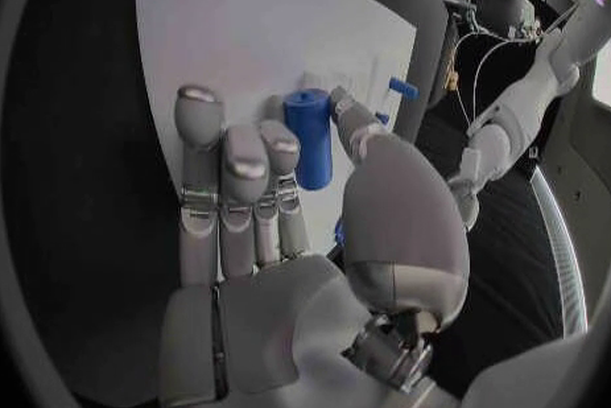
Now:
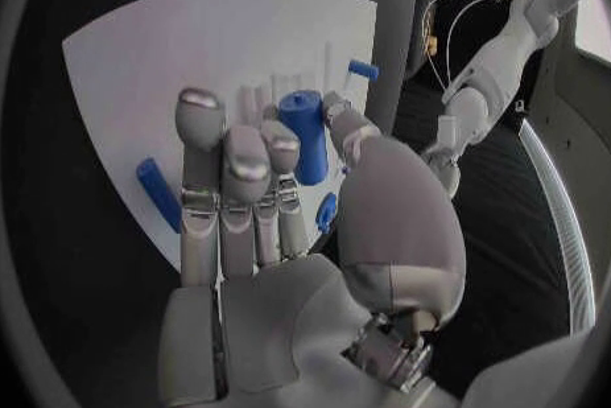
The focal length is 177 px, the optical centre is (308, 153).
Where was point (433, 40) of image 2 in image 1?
[455, 75]
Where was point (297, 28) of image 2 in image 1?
[354, 26]
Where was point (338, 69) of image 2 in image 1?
[380, 78]
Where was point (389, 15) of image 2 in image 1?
[425, 39]
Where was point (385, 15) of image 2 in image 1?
[422, 36]
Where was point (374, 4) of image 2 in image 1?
[414, 25]
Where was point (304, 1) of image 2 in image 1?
[362, 3]
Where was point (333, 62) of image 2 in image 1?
[377, 70]
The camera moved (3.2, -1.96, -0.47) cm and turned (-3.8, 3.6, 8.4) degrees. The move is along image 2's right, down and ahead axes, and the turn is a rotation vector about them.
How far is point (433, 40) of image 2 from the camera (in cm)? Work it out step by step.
Match in image 1: (455, 75)
Lens distortion: too large to triangulate
Depth: about 154.9 cm
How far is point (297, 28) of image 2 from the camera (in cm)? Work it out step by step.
Match in image 1: (354, 26)
Lens distortion: too large to triangulate
Depth: about 16.1 cm
